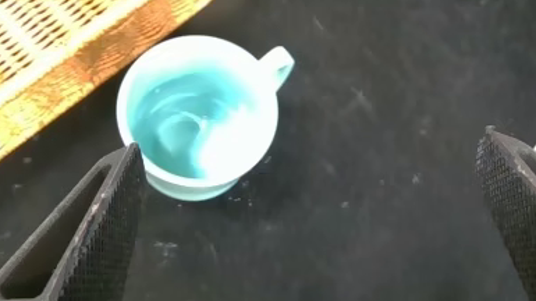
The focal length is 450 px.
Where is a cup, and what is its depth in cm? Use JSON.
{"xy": [196, 110], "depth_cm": 30.6}
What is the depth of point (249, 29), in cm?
34.5
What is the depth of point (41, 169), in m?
0.291
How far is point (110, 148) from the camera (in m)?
0.304
